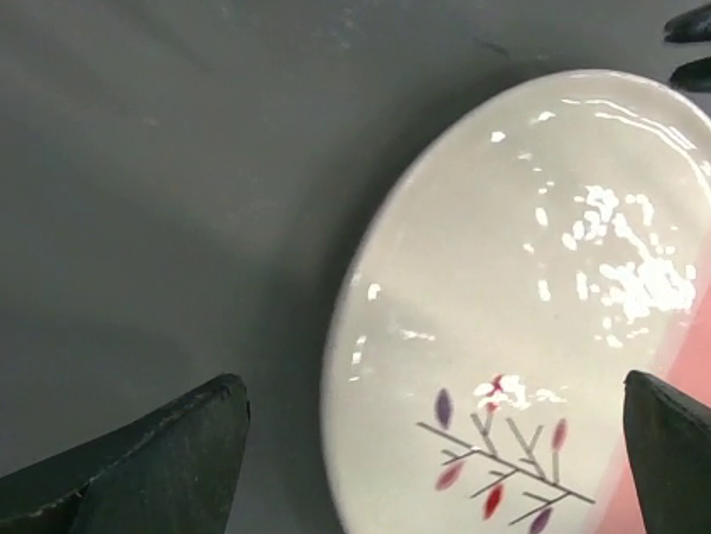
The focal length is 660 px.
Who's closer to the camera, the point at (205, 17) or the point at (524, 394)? The point at (205, 17)
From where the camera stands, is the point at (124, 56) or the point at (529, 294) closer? The point at (124, 56)
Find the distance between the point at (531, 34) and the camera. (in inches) 8.6 inches
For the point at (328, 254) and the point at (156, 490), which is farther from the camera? The point at (328, 254)
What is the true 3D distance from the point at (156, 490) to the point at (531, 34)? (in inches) 7.2 inches
